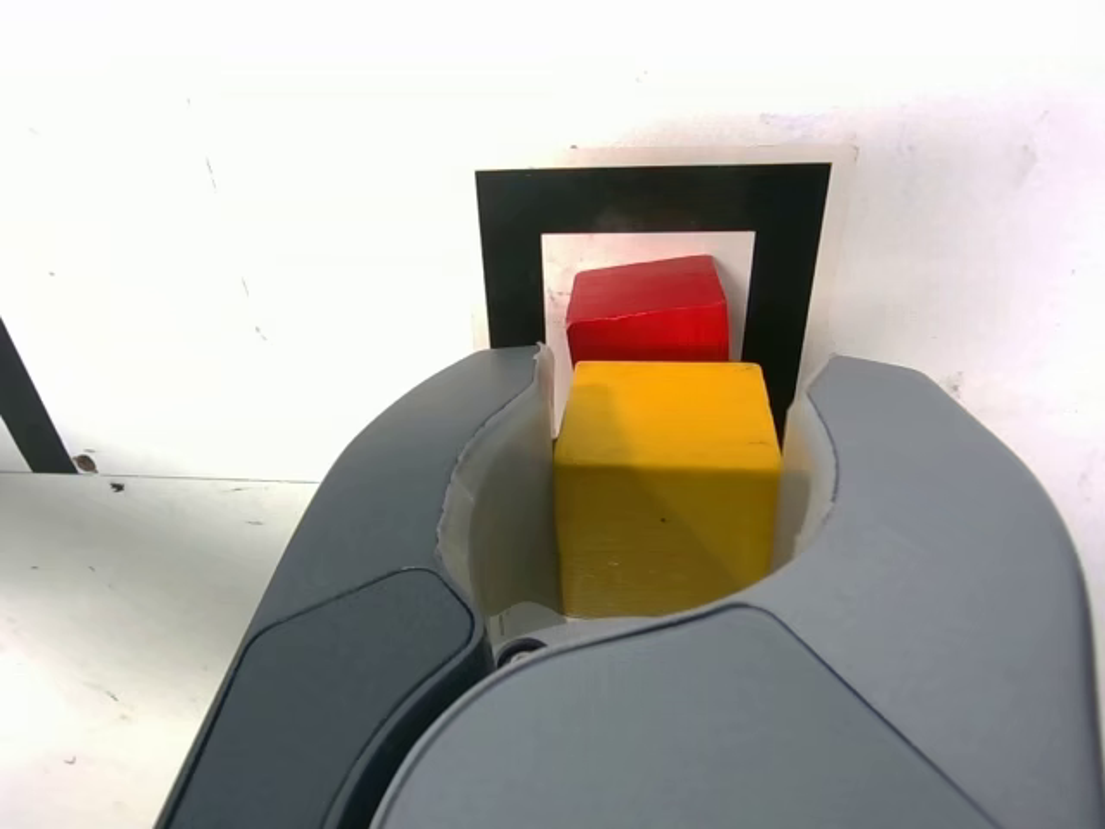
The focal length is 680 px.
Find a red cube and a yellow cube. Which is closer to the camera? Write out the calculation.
Red cube: at (662, 311), depth ≈ 16.5 cm
Yellow cube: at (631, 518), depth ≈ 12.5 cm
Depths: 12.5 < 16.5
Closer to the camera: yellow cube
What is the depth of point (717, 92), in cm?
17.5
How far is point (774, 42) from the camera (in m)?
0.168
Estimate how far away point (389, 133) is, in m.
0.188
